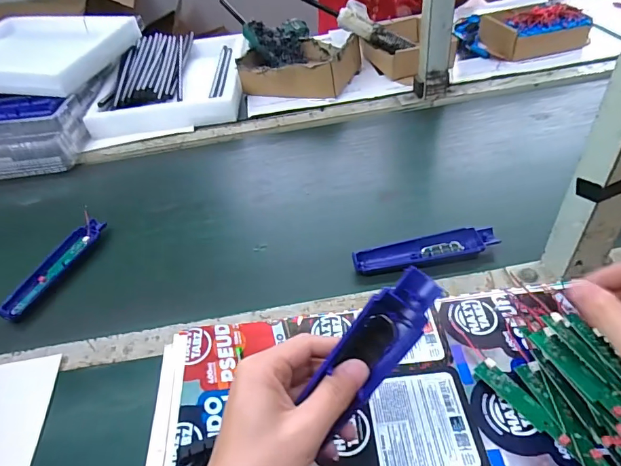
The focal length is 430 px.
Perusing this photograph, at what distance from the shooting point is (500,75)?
0.839 m

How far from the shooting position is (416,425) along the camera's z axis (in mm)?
368

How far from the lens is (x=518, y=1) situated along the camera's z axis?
112.9cm

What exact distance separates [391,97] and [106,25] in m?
0.725

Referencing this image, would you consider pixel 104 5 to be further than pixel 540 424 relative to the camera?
Yes

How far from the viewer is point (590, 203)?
396mm

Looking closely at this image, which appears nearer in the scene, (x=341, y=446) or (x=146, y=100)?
(x=341, y=446)

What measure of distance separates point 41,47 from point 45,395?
876 mm

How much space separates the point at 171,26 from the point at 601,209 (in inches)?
85.23

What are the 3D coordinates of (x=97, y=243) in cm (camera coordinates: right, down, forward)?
(-30.1, 1.5, 60.0)

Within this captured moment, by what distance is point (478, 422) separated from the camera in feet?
1.200

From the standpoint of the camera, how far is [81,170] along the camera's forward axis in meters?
0.774

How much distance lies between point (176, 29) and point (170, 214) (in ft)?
6.085

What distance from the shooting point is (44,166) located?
751 mm

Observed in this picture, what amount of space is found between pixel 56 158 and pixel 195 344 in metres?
0.522

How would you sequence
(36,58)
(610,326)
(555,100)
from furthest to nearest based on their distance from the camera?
(36,58) > (555,100) > (610,326)

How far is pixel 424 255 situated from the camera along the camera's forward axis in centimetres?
52.3

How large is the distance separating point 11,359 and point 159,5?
2117 millimetres

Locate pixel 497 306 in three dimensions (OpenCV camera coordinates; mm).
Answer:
(191, 75, 442)

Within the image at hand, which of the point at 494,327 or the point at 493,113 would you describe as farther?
the point at 493,113

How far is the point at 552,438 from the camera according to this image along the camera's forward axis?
346mm

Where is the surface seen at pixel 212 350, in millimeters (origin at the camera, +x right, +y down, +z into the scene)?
(-99, 120, 434)

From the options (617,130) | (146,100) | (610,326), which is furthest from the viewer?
(146,100)
